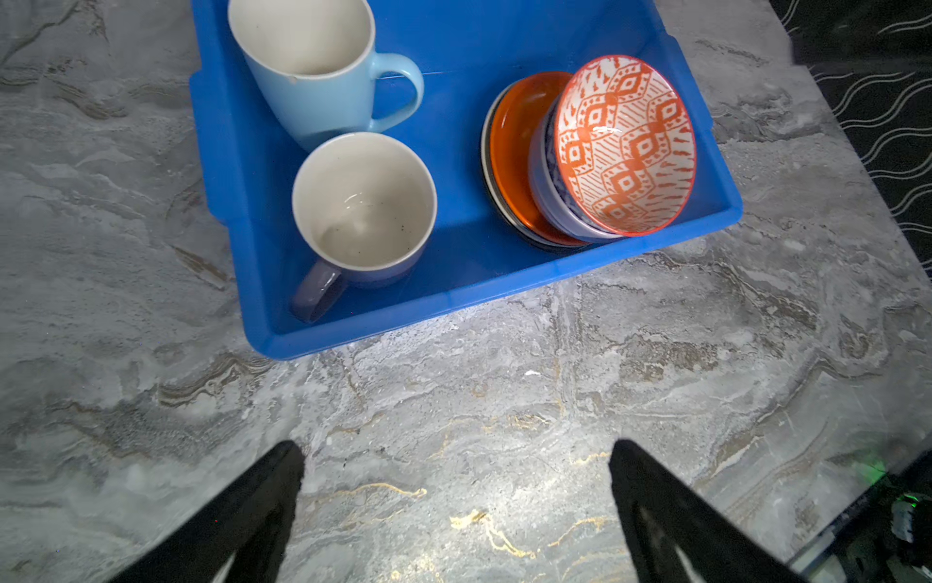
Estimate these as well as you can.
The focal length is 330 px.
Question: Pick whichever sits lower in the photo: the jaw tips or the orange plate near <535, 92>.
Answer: The jaw tips.

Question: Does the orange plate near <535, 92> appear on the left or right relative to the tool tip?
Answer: Right.

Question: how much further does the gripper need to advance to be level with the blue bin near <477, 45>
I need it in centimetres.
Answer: 31.9 centimetres.

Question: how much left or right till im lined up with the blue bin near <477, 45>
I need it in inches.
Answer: 0.9 inches to the right.

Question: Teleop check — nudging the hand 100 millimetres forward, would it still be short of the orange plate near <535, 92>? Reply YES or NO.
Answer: YES.

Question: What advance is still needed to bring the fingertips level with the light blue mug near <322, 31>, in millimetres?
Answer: 216 millimetres.

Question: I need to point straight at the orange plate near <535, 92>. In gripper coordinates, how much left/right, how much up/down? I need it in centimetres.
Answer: 7.3 centimetres to the right and 9.3 centimetres up.

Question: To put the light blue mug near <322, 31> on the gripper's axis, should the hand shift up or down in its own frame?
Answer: Up.

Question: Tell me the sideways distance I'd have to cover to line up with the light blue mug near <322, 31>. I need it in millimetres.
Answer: 93 millimetres to the left.

